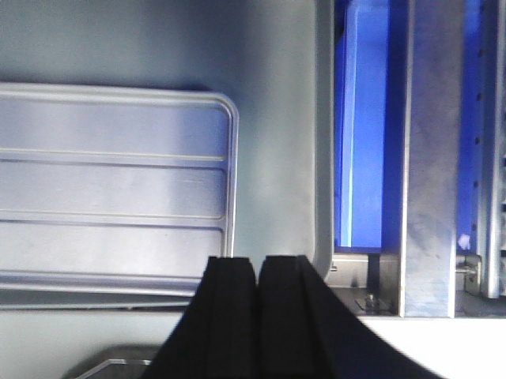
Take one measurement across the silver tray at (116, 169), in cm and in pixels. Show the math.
Physical span ≈ 14.0 cm
Edge pixels: (112, 291), (119, 89)
Span in the image = √((119 − 112)² + (291 − 89)²) = 202 px
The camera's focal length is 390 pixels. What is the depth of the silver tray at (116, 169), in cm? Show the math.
Depth = focal length × physical span / span in the image = 390 × 14.0 / 202 = 27.0 cm
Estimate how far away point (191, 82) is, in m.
0.276
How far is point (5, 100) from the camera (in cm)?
27.1
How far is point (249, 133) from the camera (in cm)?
27.6
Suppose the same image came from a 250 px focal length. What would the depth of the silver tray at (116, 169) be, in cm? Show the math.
Depth = focal length × physical span / span in the image = 250 × 14.0 / 202 = 17.3 cm
